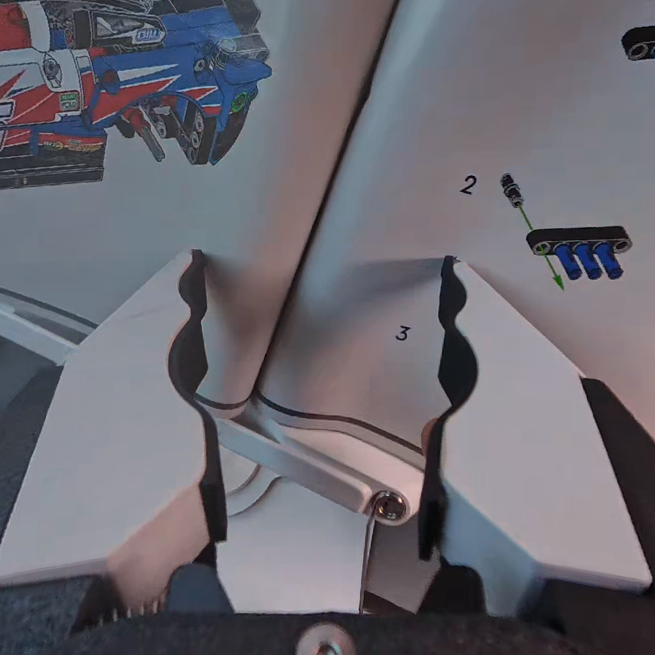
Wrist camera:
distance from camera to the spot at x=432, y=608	6.3 cm
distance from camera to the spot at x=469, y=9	11.6 cm
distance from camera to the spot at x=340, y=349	15.2 cm
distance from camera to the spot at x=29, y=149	14.5 cm
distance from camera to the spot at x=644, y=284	13.3 cm
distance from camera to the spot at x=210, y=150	13.4 cm
